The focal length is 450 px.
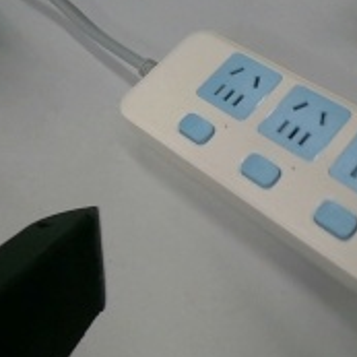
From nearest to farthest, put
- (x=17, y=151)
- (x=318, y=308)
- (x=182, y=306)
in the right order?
1. (x=318, y=308)
2. (x=182, y=306)
3. (x=17, y=151)

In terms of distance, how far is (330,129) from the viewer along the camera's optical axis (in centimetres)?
20.2

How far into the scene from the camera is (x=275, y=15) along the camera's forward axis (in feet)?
0.949

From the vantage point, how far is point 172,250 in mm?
232

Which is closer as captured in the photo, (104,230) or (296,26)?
(104,230)

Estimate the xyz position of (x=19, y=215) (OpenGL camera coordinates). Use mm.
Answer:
(-86, -21, -274)

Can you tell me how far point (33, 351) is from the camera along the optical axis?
0.251 ft

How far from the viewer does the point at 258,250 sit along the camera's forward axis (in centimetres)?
21.6

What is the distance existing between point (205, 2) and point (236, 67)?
0.100 metres

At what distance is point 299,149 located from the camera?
0.203 metres

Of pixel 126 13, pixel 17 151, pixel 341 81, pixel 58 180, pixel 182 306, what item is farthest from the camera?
pixel 126 13

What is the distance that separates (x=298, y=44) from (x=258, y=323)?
0.559 ft

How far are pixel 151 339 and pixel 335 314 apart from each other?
8.6 cm

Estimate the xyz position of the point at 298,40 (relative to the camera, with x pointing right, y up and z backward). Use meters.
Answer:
(0.075, 0.087, -0.273)

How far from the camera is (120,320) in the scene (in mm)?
223

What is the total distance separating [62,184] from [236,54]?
0.404 ft

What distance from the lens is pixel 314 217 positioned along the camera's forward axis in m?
0.185

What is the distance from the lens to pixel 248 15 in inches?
11.68

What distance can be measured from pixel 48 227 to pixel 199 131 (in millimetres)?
143

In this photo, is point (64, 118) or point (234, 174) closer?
point (234, 174)

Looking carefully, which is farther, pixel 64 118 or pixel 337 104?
pixel 64 118

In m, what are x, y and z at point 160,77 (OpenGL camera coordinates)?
(-0.009, 0.055, -0.253)

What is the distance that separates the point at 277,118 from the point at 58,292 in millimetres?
156
